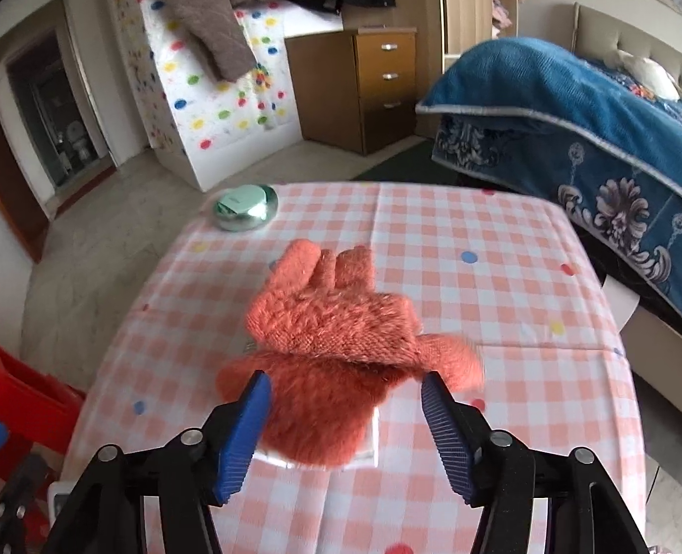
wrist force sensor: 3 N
Q1. Estimate the distance between the camera and the surface at (604,304). Measure in inches. Just the number.
A1. 7.7

Q2. Say the depth of the point near (336,341). Measure in inches. Just the number.
A2. 4.6

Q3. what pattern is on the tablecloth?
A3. It has a pink and white checked pattern with scattered colored dots.

Q4. Can you measure the point near (336,341) to the surface at (239,101) (inches)? Just the number.
A4. 54.1

Q5. What is the distance between the camera and the surface at (126,151) (inches)? Just the number.
A5. 81.4

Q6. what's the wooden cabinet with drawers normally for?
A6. It's used for storing things like clothes or small household items.

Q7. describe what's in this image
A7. A two-jawed gripper is over a checked tablecloth with a fuzzy coral knitted item and a round green object on it, in a room with a bed and a wooden drawer cabinet.

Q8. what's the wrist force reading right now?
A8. 3 N

